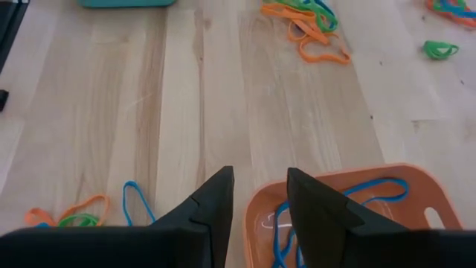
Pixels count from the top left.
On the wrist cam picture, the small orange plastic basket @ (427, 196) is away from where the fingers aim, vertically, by 0.056 meters down.
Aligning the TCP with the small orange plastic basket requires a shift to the right.
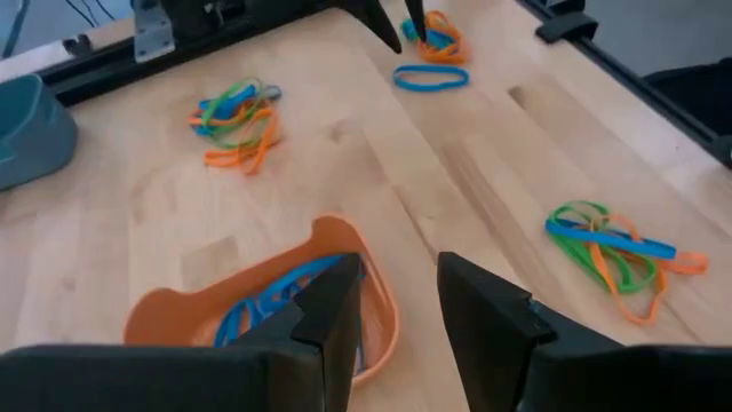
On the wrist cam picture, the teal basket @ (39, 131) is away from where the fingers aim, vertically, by 0.004 meters up.
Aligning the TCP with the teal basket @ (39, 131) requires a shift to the left.
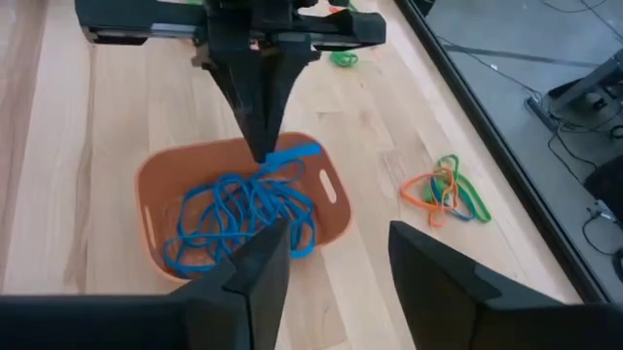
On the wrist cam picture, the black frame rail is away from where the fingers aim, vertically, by 0.192 meters down.
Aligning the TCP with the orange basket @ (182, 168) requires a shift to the left.
